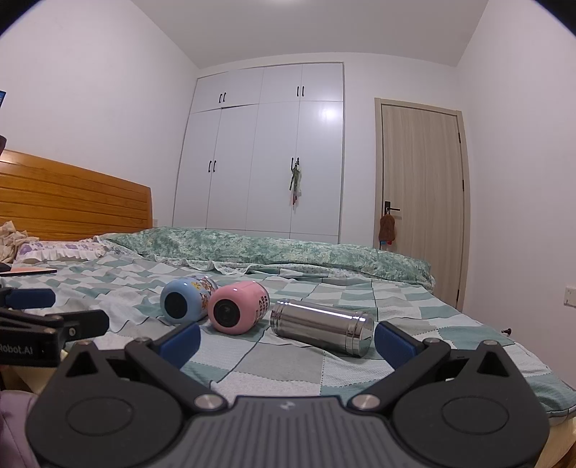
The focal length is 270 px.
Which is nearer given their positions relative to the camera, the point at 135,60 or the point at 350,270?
the point at 350,270

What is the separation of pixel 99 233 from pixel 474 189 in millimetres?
3172

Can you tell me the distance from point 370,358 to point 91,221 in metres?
1.965

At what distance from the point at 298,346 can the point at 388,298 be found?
1.441 feet

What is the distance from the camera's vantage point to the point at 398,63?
2.132 meters

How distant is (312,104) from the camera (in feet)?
7.678

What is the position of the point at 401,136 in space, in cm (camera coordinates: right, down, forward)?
(105.6, -116.2, 218.0)

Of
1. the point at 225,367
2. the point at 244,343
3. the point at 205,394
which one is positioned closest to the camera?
the point at 205,394

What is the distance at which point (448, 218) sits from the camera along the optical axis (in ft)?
6.951

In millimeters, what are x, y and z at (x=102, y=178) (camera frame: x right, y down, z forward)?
(-1415, -620, 1599)

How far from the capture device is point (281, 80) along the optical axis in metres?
2.399

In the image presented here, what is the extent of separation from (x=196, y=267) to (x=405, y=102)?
2449 mm

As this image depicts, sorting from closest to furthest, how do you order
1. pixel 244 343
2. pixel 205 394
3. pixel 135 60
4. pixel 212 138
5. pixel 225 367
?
pixel 205 394
pixel 225 367
pixel 244 343
pixel 135 60
pixel 212 138

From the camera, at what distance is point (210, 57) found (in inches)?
95.02

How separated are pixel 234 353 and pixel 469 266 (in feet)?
8.150

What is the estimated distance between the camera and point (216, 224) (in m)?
2.575

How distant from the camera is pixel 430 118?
2.103 m

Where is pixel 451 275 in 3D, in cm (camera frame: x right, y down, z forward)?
(147.9, 13.9, 212.3)

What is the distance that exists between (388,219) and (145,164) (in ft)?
7.486

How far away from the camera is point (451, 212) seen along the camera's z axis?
2.108 m

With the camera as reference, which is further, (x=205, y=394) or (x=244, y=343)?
(x=244, y=343)

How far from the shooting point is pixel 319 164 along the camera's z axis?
2.346 metres

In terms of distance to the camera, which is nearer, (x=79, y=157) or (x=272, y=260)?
(x=272, y=260)
